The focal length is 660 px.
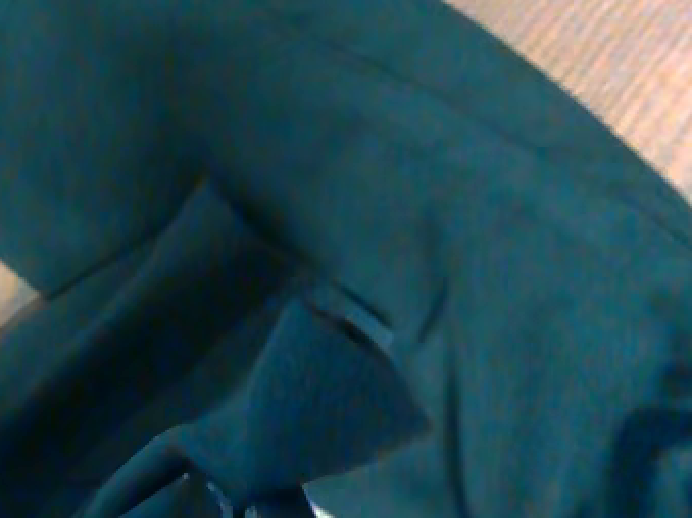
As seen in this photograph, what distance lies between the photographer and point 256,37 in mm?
247

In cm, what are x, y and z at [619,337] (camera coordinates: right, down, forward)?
(8.6, 2.5, 22.8)

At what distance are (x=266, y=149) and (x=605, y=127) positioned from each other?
0.118 m

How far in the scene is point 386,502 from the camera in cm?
22.9

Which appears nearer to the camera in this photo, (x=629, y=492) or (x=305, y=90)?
(x=629, y=492)

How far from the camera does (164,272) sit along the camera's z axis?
0.231m

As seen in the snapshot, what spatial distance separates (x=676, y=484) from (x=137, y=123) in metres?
0.214

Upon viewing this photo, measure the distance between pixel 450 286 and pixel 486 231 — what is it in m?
0.023

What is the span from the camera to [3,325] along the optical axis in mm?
242

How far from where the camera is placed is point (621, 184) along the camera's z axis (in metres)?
0.237

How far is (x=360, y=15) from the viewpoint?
248 mm

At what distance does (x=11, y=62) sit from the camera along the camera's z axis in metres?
0.249

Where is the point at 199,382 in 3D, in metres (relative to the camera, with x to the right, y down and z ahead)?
(-0.053, 0.044, 0.232)

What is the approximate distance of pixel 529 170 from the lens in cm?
23.7

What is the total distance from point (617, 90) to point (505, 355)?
0.338ft

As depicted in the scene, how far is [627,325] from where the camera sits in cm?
22.8

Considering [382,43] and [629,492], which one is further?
[382,43]

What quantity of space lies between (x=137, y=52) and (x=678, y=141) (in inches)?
7.79

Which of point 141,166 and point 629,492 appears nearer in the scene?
point 629,492

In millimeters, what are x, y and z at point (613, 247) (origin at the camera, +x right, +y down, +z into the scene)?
(86, -4, 232)
